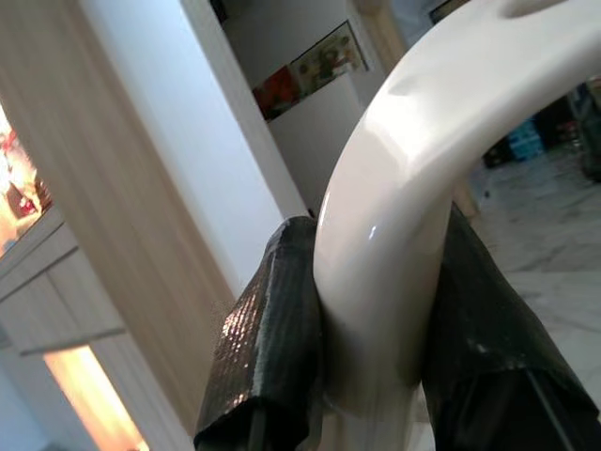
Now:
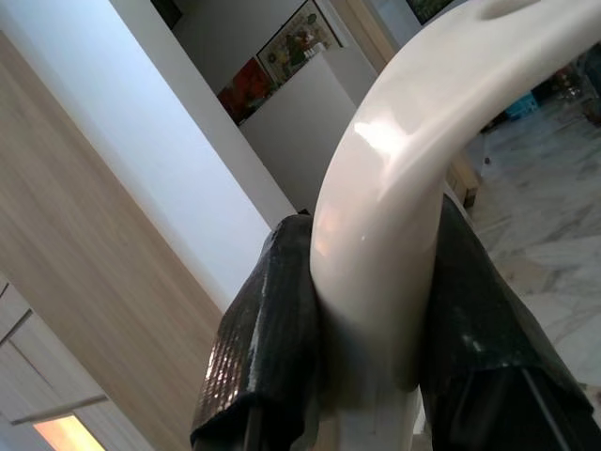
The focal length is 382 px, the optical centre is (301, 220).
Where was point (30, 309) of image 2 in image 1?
[77, 246]
